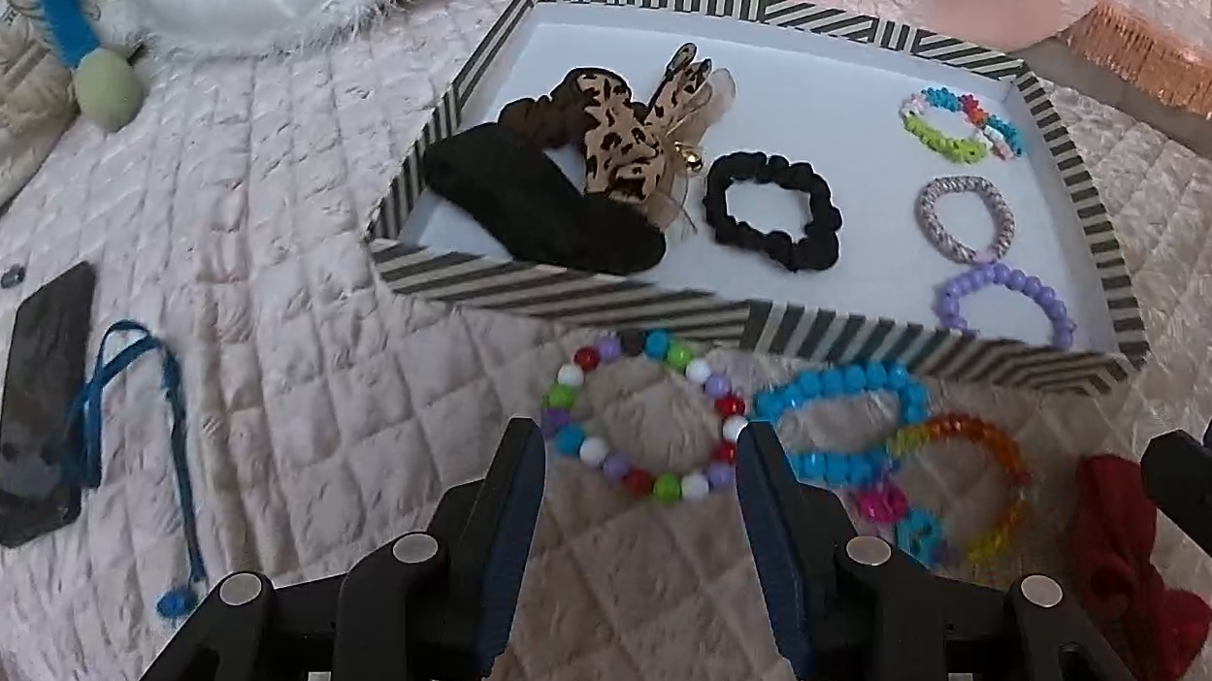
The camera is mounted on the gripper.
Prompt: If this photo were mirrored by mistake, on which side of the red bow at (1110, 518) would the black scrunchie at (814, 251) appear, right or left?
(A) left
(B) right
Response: B

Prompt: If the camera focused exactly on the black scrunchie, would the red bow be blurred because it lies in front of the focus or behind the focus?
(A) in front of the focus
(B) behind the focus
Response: A

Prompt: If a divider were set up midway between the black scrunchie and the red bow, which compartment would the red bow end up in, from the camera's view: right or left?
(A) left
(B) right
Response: B

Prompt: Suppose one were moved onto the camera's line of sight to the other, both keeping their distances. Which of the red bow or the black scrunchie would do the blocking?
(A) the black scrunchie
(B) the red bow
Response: B

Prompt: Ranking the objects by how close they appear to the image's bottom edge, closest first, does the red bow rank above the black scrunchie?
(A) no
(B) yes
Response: B

